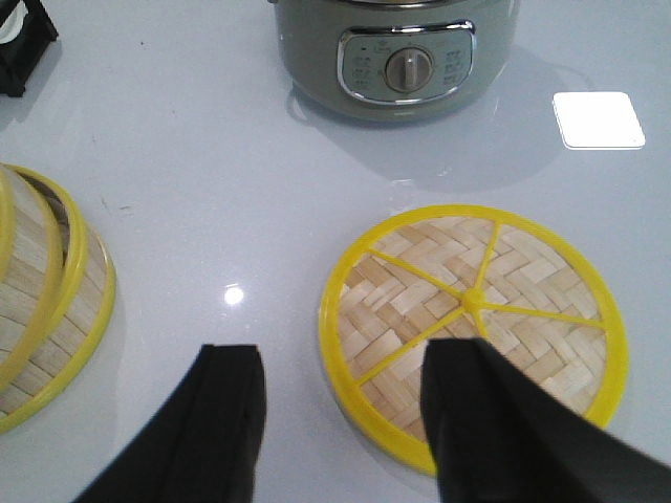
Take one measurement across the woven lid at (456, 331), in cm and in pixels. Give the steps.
Physical size ≈ 21.7 cm
Endpoints: (327, 367), (607, 290)
Apparent size = √((607 − 327)² + (367 − 290)²) = 290 px
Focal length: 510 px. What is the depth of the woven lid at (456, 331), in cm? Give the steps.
Depth = focal length × physical size / apparent size = 510 × 21.7 / 290 = 38.2 cm
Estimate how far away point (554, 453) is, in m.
0.069
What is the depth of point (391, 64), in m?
0.444
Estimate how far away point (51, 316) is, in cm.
35.3
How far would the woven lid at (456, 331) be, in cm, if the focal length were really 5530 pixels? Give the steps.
Depth = focal length × physical size / apparent size = 5530 × 21.7 / 290 = 413.8 cm
